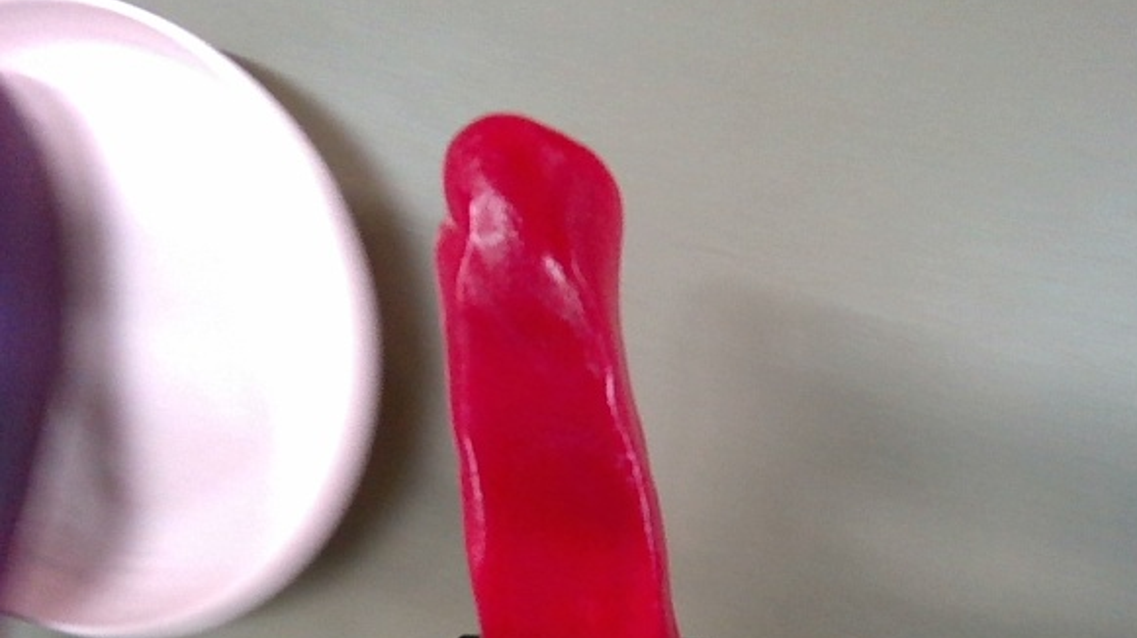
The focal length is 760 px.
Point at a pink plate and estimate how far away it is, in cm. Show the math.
Pixel: (210, 423)
Opposite edges: (189, 36), (189, 631)
Size in pixels = 631 − 36 = 595 px
Physical size ≈ 17.9 cm
Depth = focal length × physical size ÷ size in pixels = 760 × 17.9 ÷ 595 = 22.9 cm
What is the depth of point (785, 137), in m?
0.224
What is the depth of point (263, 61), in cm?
23.3
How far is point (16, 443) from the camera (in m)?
0.243
